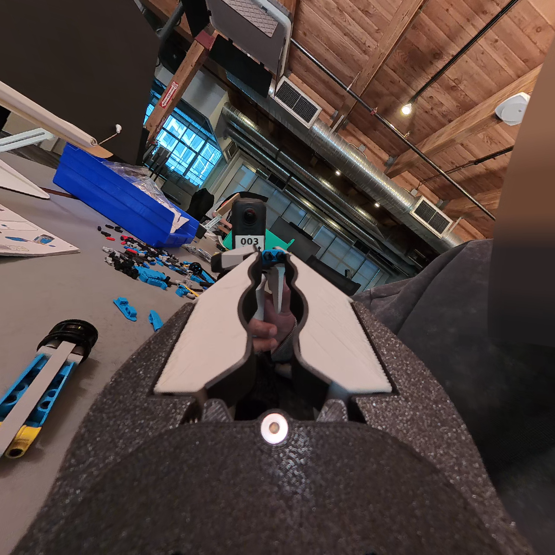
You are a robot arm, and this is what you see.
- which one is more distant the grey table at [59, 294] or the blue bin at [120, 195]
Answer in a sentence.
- Between the grey table at [59, 294] and the blue bin at [120, 195], the one lying at greater depth is the blue bin.
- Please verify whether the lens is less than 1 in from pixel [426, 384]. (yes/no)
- no
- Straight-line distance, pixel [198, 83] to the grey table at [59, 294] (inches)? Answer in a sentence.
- The distance separating pixel [198, 83] and the grey table at [59, 294] is roughly 242.0 in.
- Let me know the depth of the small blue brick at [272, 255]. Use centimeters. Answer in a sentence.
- The small blue brick at [272, 255] has a depth from the camera of 14.9 cm.
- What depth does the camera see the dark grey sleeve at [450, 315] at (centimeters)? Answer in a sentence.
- The camera is separated from the dark grey sleeve at [450, 315] by 28.7 cm.
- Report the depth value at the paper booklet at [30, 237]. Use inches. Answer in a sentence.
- Relative to the camera, the paper booklet at [30, 237] sits at a depth of 11.5 in.
